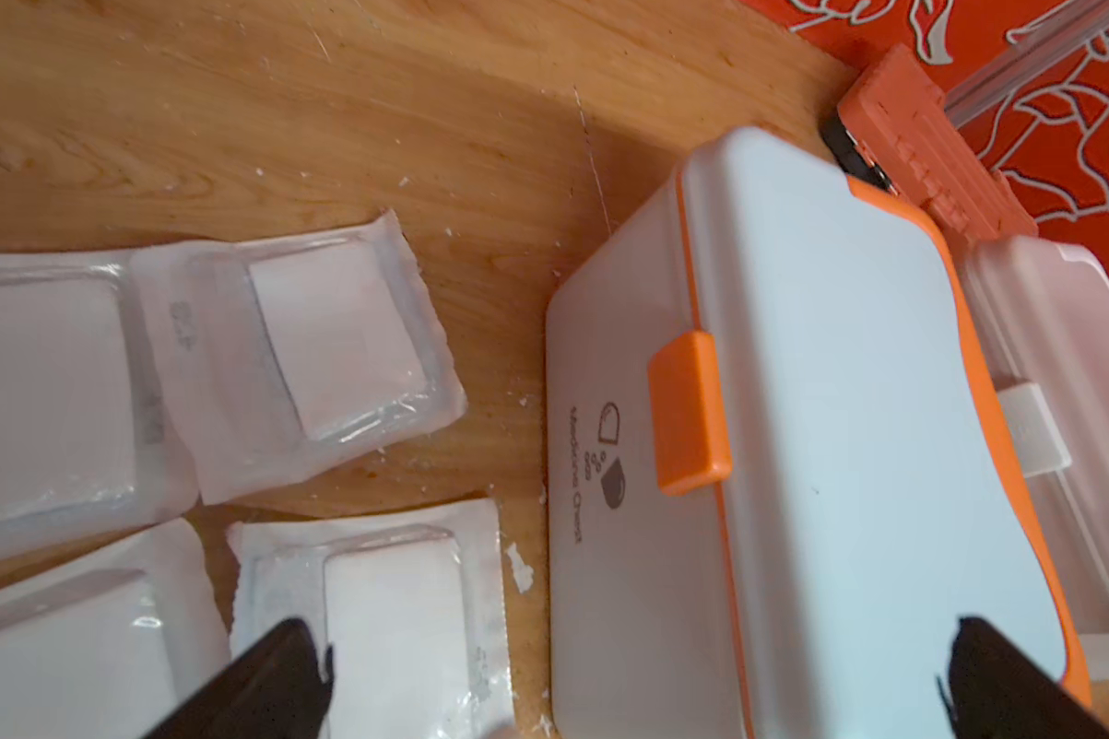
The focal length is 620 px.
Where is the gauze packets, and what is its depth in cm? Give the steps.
Location: (356, 328)
Edges: (274, 239), (333, 465)
Apparent size = √((333 - 274)² + (465 - 239)²) = 234 px
Real size ≈ 9.5 cm
Depth = focal length × real size / apparent size = 620 × 9.5 / 234 = 25.2 cm
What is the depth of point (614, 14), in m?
0.484
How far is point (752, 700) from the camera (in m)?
0.171
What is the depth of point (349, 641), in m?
0.228
